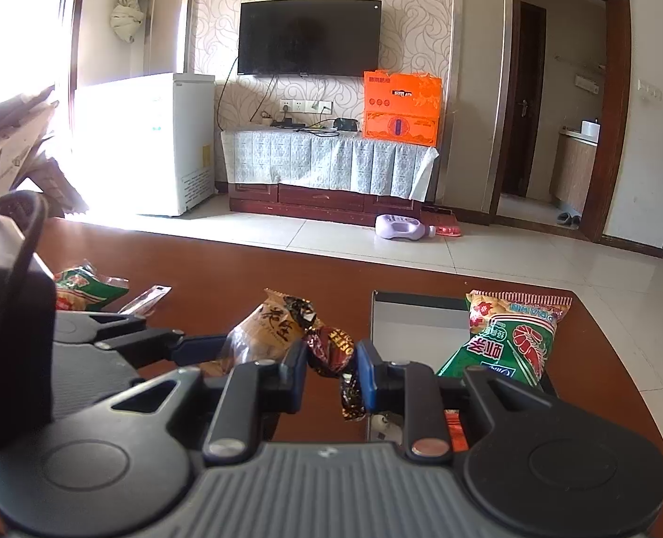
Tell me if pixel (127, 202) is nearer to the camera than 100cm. No
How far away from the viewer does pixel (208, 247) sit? About 62cm
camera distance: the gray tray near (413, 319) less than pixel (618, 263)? Yes
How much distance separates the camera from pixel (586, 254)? About 210cm
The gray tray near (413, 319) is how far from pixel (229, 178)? About 210cm
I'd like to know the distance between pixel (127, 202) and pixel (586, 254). About 342cm
